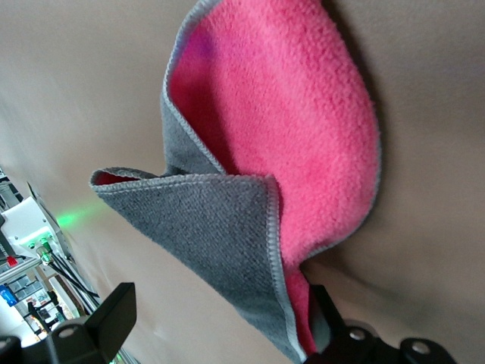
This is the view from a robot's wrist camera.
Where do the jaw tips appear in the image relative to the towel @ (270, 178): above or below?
below
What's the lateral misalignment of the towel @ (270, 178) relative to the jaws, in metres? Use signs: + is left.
-0.023
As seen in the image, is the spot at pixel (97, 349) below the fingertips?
yes
